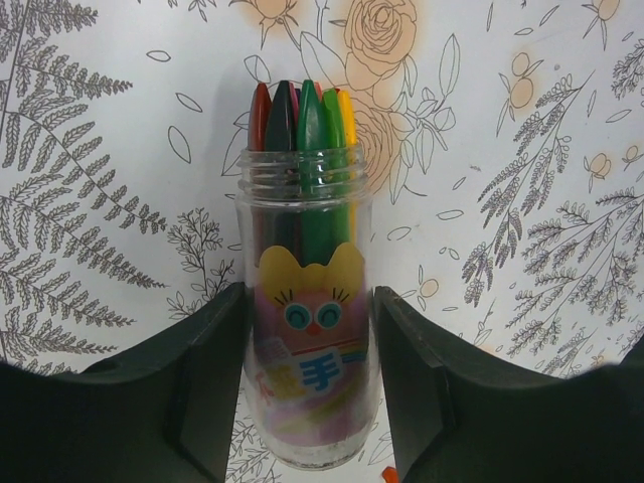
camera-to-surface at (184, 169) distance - 130 millimeters
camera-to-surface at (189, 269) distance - 143 millimeters
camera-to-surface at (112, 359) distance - 80 millimeters
